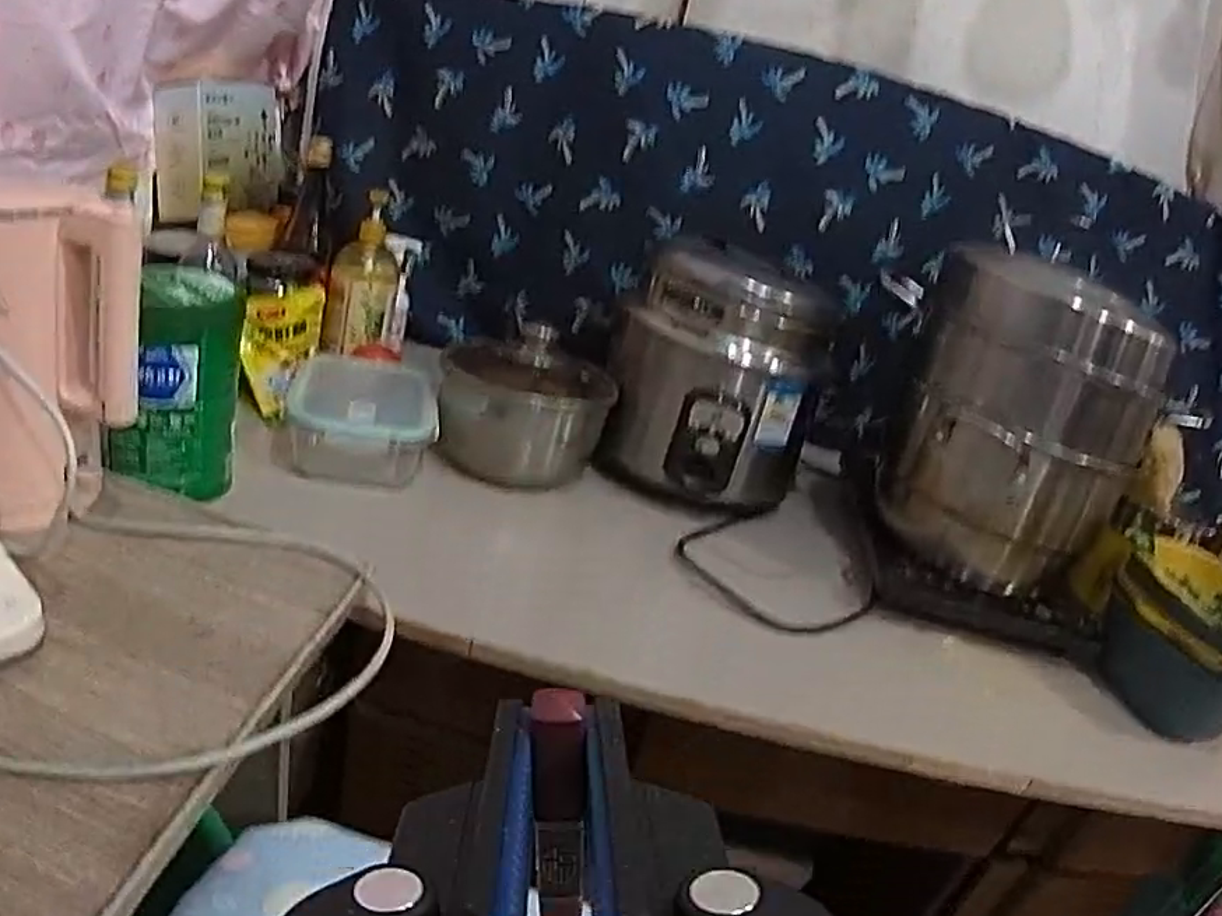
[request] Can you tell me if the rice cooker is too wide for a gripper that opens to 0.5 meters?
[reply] no
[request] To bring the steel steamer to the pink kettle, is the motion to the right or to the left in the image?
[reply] left
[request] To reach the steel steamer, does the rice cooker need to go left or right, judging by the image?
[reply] right
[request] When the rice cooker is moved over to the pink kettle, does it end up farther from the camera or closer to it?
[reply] closer
